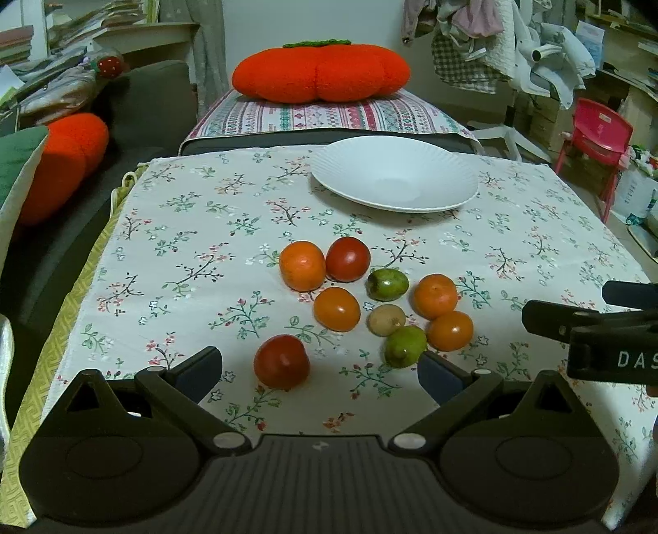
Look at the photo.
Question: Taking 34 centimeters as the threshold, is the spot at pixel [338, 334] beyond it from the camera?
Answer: no

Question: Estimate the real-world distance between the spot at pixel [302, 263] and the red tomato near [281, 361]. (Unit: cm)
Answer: 8.9 centimeters

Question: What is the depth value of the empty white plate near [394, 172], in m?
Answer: 0.406 meters

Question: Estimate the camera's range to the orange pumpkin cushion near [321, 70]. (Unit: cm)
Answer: 43.3 centimeters

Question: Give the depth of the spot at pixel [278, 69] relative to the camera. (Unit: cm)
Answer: 44.1 centimeters

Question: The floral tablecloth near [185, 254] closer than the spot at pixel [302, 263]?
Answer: no

